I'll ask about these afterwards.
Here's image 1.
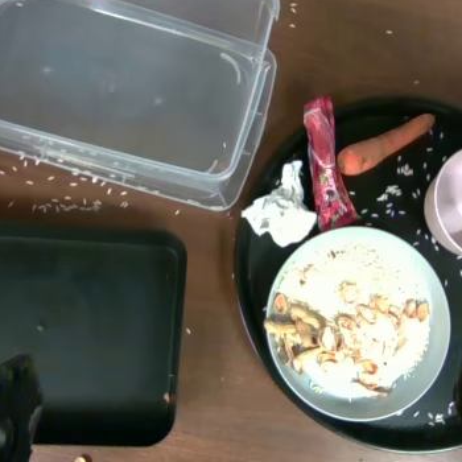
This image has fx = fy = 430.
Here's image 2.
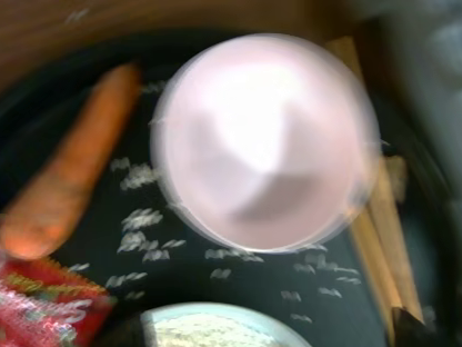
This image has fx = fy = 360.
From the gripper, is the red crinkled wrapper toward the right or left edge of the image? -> left
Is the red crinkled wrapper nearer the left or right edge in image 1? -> right
